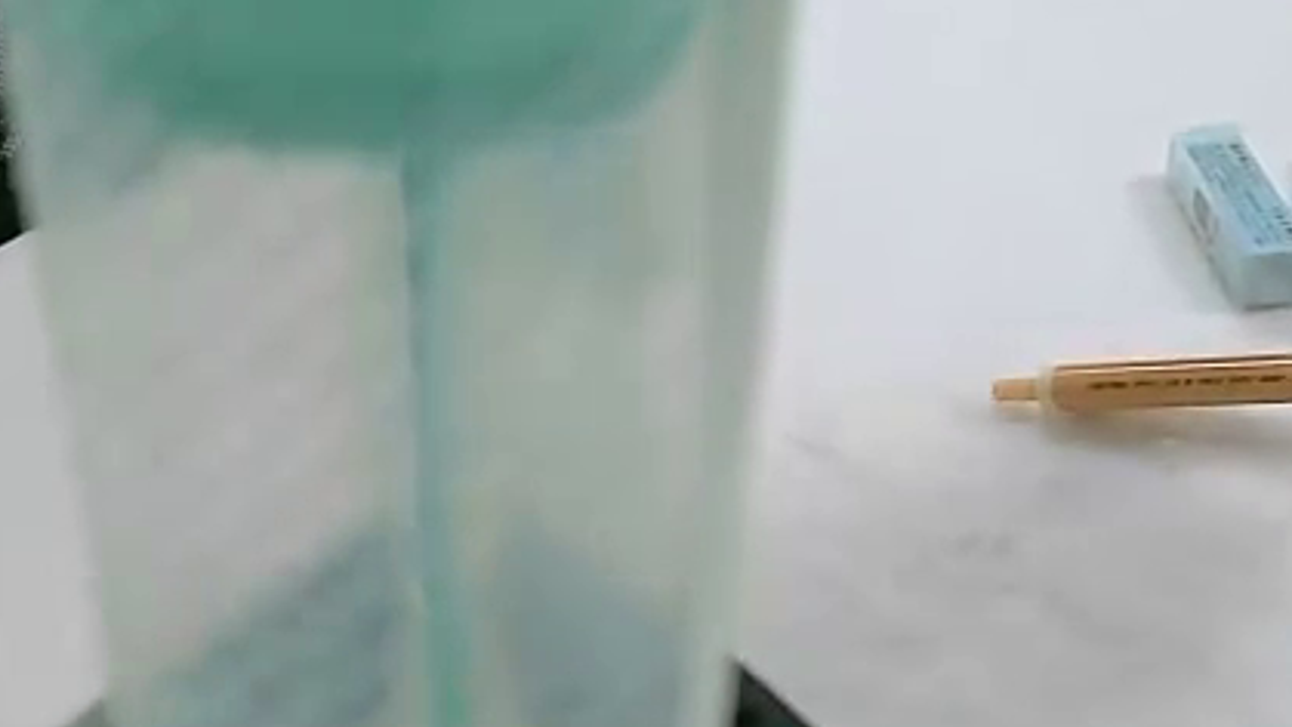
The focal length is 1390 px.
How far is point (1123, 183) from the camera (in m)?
0.383
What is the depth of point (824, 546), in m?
0.301
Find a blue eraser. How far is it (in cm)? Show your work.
Position in the image: (1253, 241)
Endpoints: (1200, 244), (1277, 193)
Apparent size = √((1277 − 1200)² + (244 − 193)²) = 92 px
True size ≈ 2.4 cm
Depth = focal length × true size ÷ apparent size = 1390 × 2.4 ÷ 92 = 36.3 cm
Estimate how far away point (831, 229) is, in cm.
38.9
